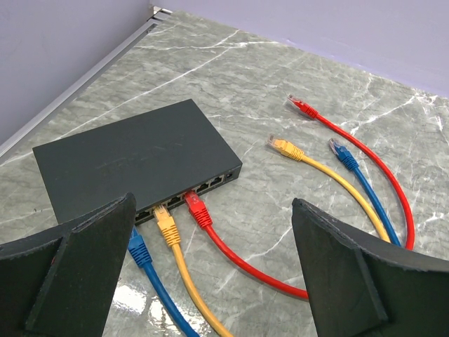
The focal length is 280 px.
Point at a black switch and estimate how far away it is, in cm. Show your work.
Location: (133, 159)
Edge pixels: (49, 197), (225, 142)
Size in the image = sqrt((225 - 49)^2 + (197 - 142)^2) = 184 px
Real size ≈ 15.8 cm
Depth = focal length * real size / size in the image = 280 * 15.8 / 184 = 24.0 cm
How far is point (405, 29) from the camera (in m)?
0.382
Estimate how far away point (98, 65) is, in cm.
37.8
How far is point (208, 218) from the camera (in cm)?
23.2
